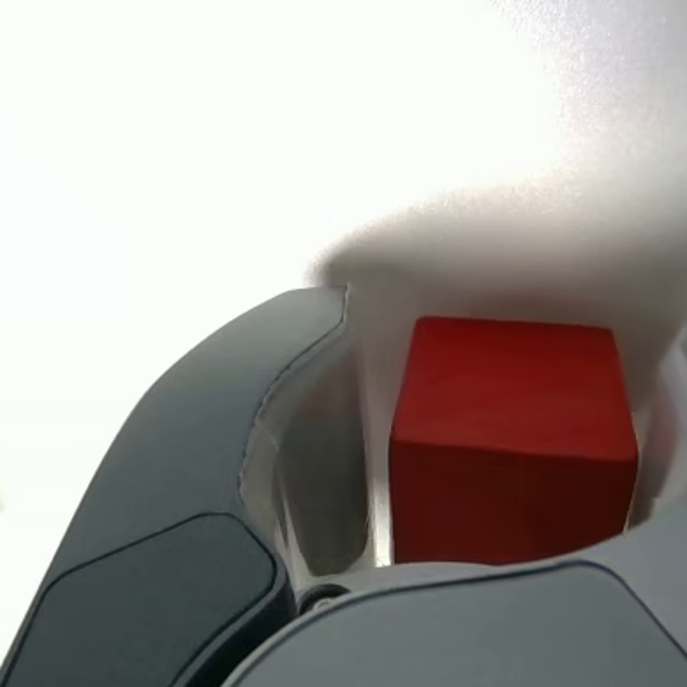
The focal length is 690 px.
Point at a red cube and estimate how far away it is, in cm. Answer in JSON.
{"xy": [515, 448], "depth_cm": 10.7}
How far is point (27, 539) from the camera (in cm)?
22.5
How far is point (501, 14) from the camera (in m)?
0.11
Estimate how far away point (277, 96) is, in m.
0.13
